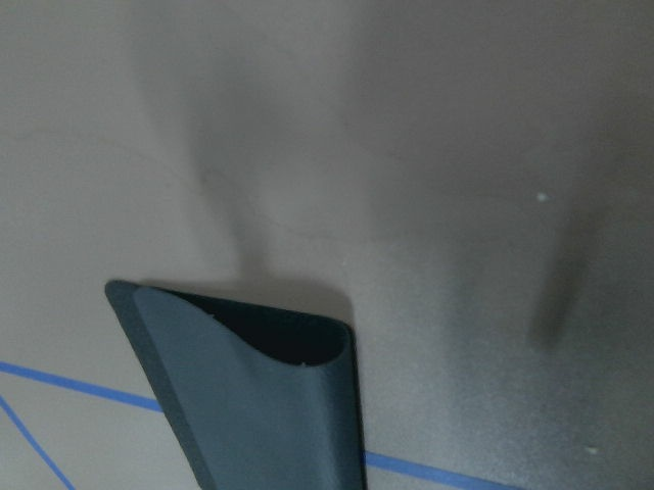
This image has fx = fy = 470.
Measured in 3D, the distance from the surface at <161, 62> to the surface at <417, 356> is 117mm.
Measured in 3D, the distance from the surface at <109, 420> to the surface at <197, 355> is 119mm.
Measured in 3D, the distance from the surface at <131, 340> to the surface at <314, 375> is 100mm.
Given the surface at <314, 375> and the surface at <197, 355>, the farther one from the lens is the surface at <197, 355>.
Between the surface at <161, 62> and the surface at <285, 384>, the greater distance from the camera belongs to the surface at <285, 384>.
